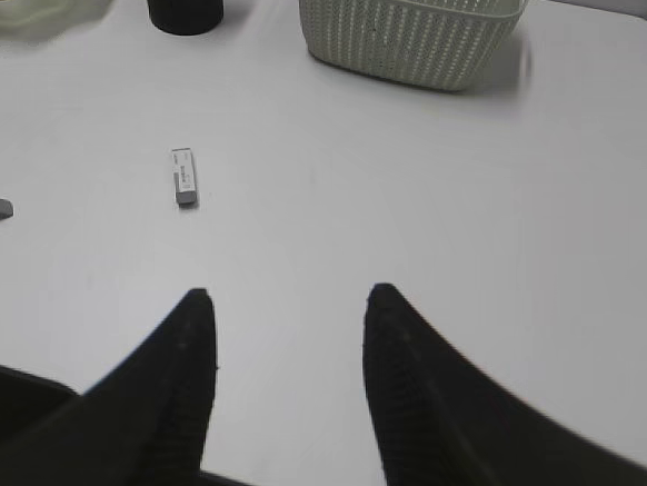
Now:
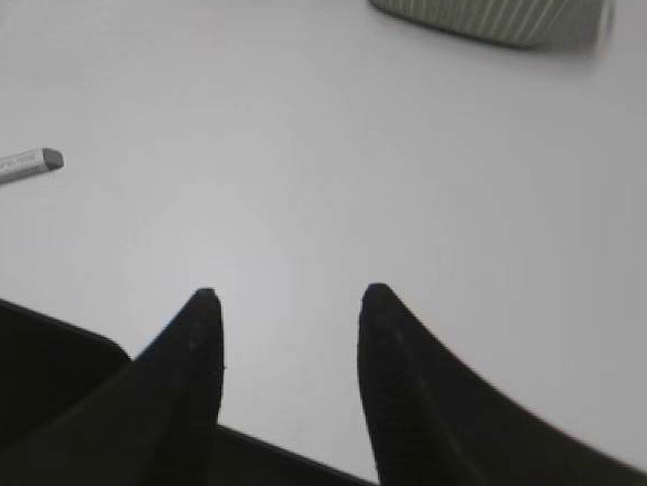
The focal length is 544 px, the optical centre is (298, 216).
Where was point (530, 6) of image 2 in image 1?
[456, 54]
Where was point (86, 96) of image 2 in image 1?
[36, 147]
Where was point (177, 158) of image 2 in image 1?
[129, 203]
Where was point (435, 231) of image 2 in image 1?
[382, 262]
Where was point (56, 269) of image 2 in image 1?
[5, 318]
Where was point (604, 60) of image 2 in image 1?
[525, 102]
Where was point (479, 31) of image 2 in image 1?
[412, 78]
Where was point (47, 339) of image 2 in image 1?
out of view
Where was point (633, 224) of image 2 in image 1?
[562, 247]
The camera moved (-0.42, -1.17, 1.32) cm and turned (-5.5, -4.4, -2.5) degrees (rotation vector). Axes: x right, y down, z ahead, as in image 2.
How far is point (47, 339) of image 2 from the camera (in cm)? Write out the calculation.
Match in image 1: out of view, so can't triangulate
Estimated depth ≈ 33.4 cm
